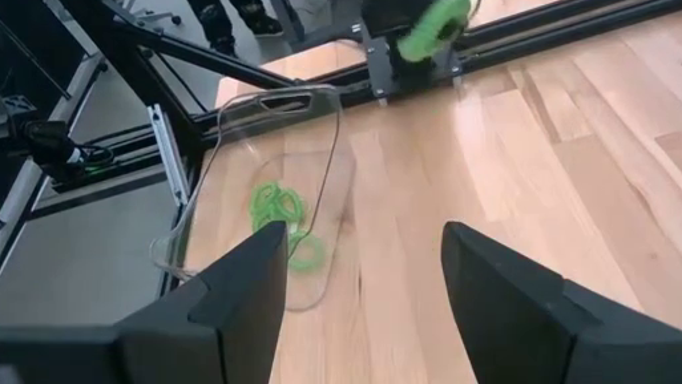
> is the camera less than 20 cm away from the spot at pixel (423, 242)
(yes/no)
No
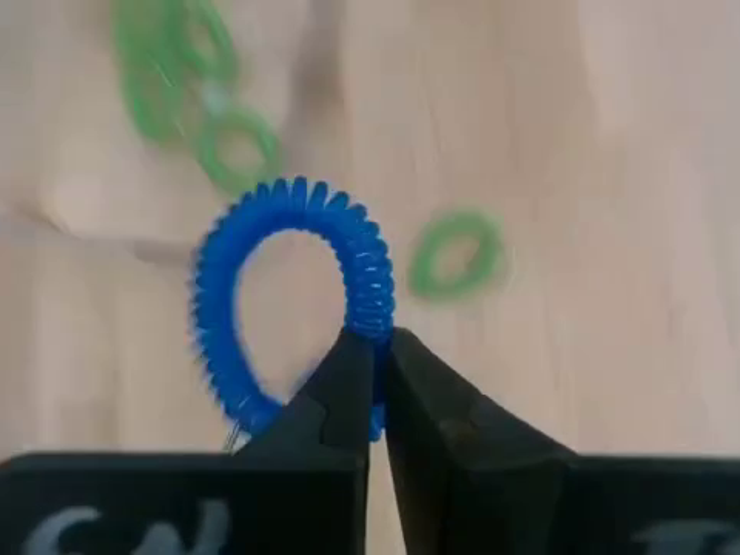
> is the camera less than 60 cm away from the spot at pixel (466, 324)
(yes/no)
Yes
